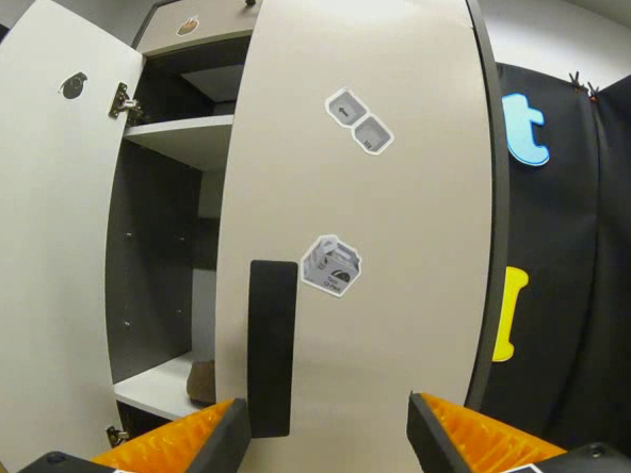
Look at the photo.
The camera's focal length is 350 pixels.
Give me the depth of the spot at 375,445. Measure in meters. around 0.310 m
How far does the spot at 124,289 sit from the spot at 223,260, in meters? around 0.279 m
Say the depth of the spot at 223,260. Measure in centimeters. around 30.8 cm
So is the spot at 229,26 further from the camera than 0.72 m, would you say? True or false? false
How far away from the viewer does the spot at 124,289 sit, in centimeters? around 47.1 cm
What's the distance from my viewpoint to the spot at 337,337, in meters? around 0.311 m
